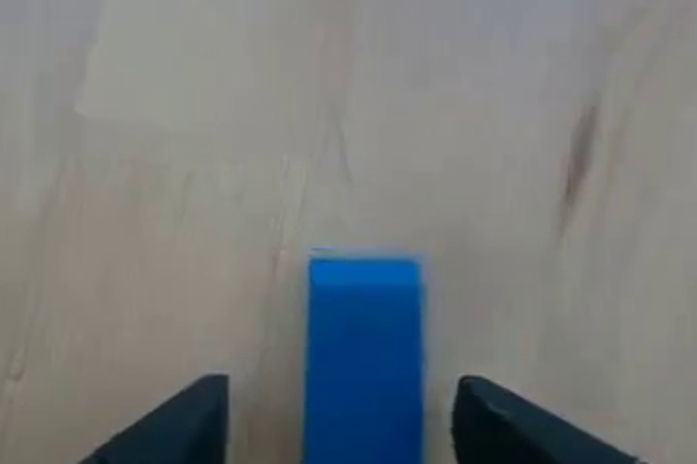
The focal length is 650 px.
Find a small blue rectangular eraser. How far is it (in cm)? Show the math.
Pixel: (363, 398)
Edges: (304, 399), (423, 402)
Size in pixels = sqrt((423 - 304)^2 + (402 - 399)^2) = 119 px
Physical size ≈ 1.9 cm
Distance from the camera = focal length * physical size / size in pixels = 650 * 1.9 / 119 = 10.4 cm
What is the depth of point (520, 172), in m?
0.122
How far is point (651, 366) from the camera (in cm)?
11.6
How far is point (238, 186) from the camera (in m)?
0.121
